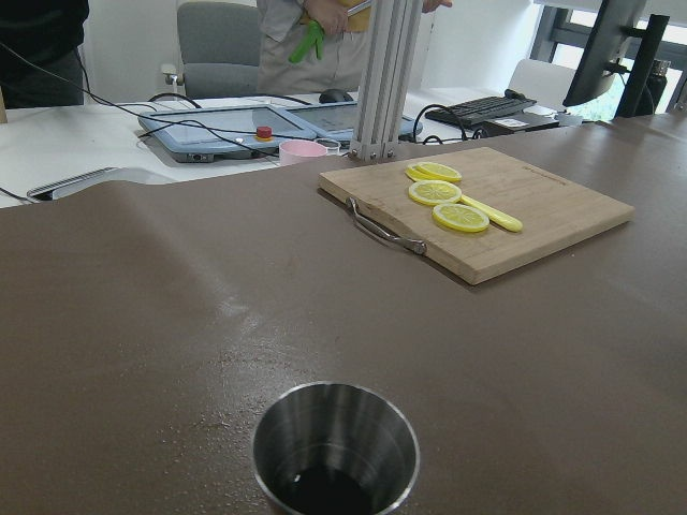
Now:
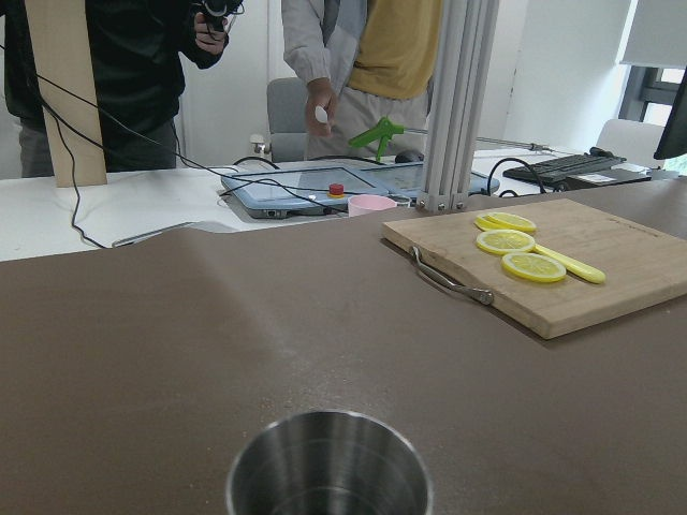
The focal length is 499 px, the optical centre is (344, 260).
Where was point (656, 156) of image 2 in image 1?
[565, 102]
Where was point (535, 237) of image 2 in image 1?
[460, 187]
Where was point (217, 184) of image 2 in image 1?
[134, 123]
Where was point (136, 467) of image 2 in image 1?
[108, 428]
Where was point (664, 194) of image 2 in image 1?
[571, 141]
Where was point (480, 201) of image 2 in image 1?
[408, 149]
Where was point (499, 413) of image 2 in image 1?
[435, 355]
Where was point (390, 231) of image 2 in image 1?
[326, 182]
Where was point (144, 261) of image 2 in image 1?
[75, 217]
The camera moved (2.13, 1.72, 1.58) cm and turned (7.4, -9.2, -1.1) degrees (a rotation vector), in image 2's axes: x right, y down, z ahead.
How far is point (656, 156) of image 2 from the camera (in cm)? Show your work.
In image 1: (565, 102)
Lens distortion: small
Without the rotation = (565, 102) rotated by (-7.4, 9.2, 1.1) degrees = (662, 165)
Disparity in y = 165 - 156 = 9 px, too small to triangulate
Depth by eye ≈ 102.1 cm
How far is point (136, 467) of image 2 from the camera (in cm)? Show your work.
In image 1: (108, 428)
Lens distortion: small
Without the rotation = (108, 428) rotated by (-7.4, 9.2, 1.1) degrees = (187, 487)
Disparity in x = 187 - 136 = 51 px
Pixels from centre = 187 - 344 = -157 px
Depth = (focal length × move right - pixels from centre × move ahead) / disparity = (499 × 2.13 - (-157) × 1.58) / 51 = (1062.87 - (-248.06)) / 51 = 1310.93 / 51 = 25.7 cm
